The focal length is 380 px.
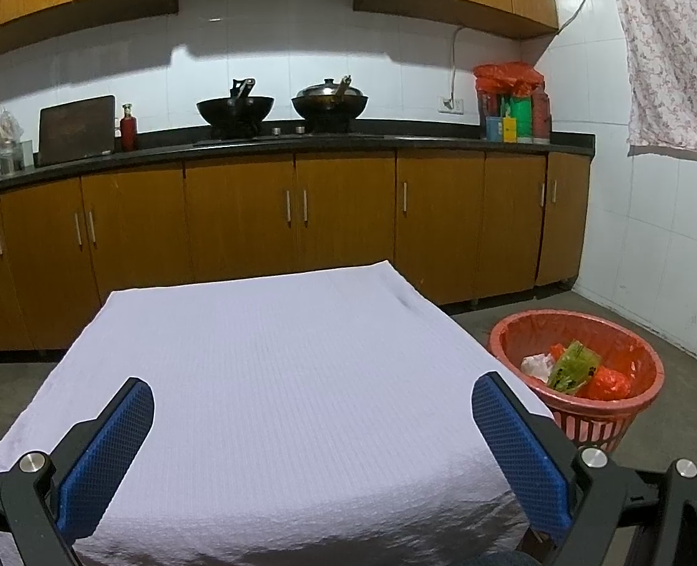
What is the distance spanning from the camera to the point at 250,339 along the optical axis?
514mm

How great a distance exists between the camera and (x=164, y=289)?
0.680 metres

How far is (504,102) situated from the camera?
1.841m

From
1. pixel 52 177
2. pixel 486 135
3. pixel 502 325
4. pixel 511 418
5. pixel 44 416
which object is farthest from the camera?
pixel 486 135

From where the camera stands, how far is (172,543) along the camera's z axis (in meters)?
0.225

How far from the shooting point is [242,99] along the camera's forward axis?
1243 mm

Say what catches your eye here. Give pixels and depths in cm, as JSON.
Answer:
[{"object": "cloth-covered worktop", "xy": [290, 393], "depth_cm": 40.4}]

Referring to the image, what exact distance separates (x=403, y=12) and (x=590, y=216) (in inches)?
56.99

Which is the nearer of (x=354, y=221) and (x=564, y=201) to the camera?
(x=354, y=221)

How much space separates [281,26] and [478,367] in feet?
5.887

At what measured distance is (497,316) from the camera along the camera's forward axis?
1.671m

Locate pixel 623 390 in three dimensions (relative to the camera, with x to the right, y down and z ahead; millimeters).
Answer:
(407, 159, 442)

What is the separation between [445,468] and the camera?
30.3 centimetres

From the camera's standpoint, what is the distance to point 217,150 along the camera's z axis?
1.147m

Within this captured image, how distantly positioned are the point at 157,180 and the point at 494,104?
1.752 metres

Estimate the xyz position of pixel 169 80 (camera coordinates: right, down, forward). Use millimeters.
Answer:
(-819, -947, 1472)

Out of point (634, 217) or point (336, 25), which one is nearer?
point (634, 217)

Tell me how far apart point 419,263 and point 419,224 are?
0.520ft
